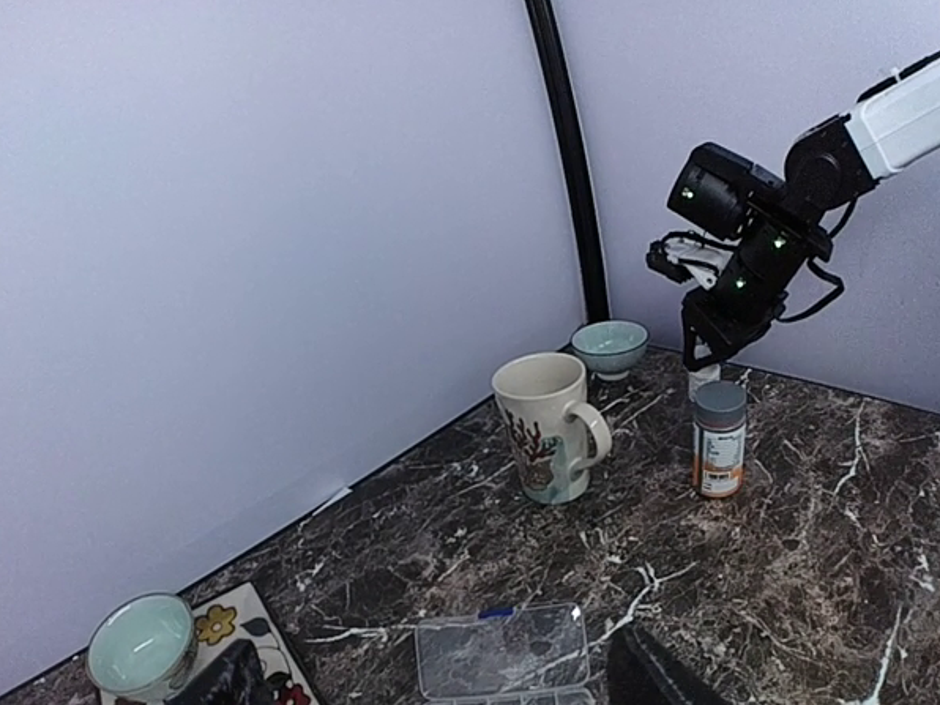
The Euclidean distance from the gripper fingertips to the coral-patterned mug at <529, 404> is 40.4 cm.
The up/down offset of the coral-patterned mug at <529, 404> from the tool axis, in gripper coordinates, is 13.1 cm down.
